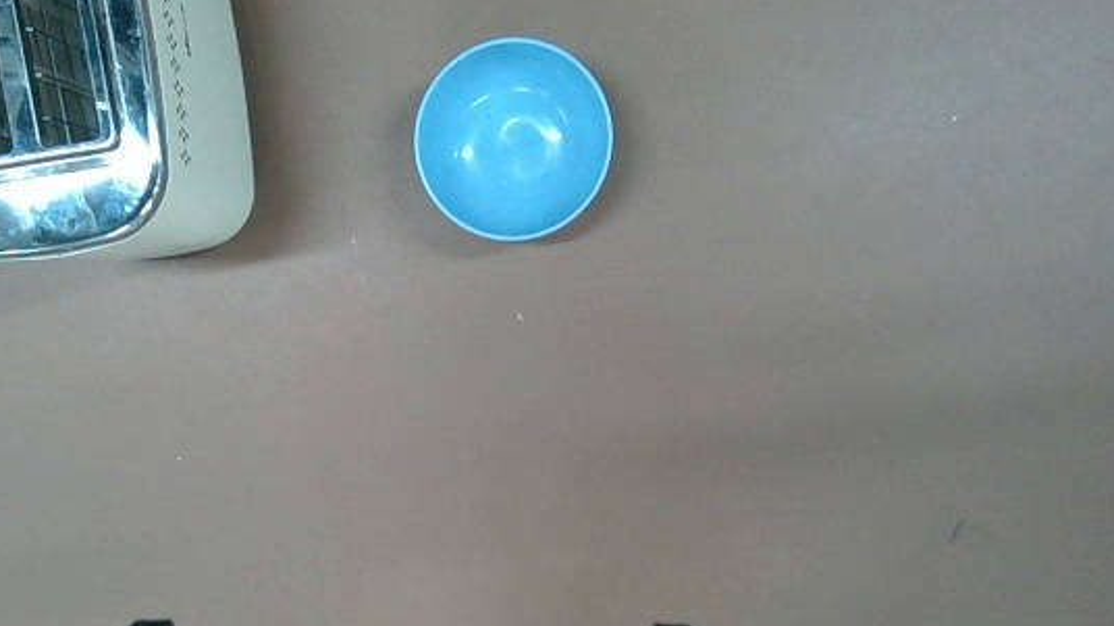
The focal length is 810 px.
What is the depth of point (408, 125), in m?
0.605
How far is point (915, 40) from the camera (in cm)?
56.8
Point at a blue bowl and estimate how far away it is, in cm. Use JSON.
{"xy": [514, 129], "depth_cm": 58.8}
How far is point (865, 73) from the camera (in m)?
0.574
